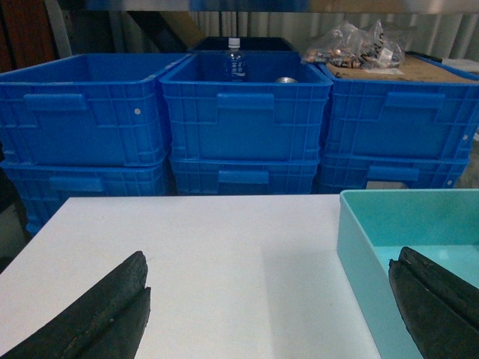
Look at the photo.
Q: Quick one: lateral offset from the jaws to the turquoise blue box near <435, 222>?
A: 27.3 centimeters right
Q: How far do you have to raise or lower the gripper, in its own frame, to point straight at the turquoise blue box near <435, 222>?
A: 20.2 centimeters down
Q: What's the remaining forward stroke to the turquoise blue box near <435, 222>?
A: 28.2 centimeters
